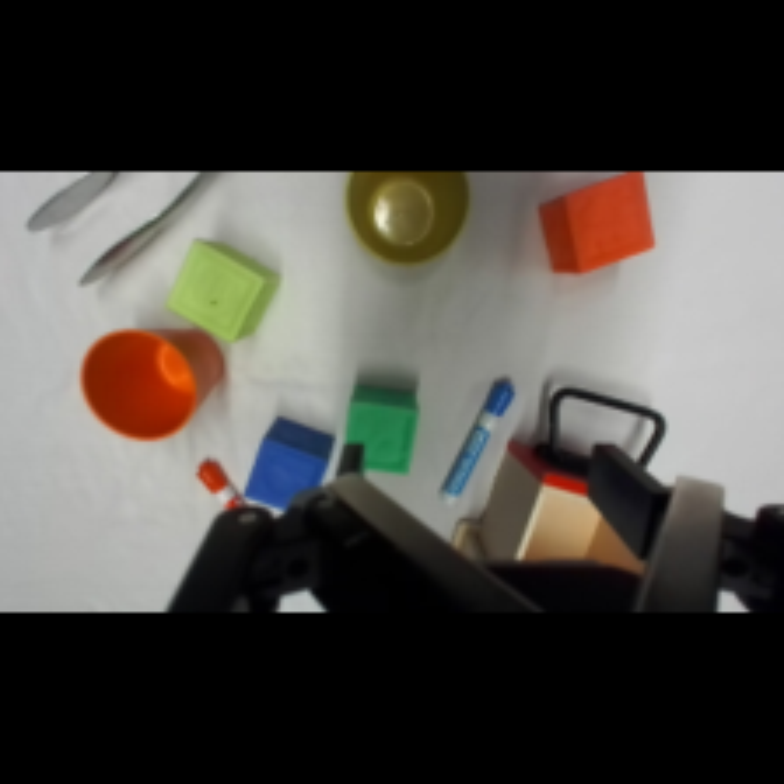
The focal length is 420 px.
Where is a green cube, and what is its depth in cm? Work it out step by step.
Position in the image: (225, 292)
Edge pixels: (204, 326), (240, 254)
Apparent size = sqrt((240 - 204)^2 + (326 - 254)^2) = 80 px
Actual size: about 5.9 cm
Distance from the camera = focal length * actual size / apparent size = 420 * 5.9 / 80 = 31.0 cm
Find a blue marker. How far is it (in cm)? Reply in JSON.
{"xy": [502, 397], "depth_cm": 36.8}
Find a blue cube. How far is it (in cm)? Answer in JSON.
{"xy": [292, 460], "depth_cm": 34.3}
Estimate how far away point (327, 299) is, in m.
0.357
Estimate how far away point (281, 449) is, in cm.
34.0
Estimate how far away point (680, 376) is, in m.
0.379
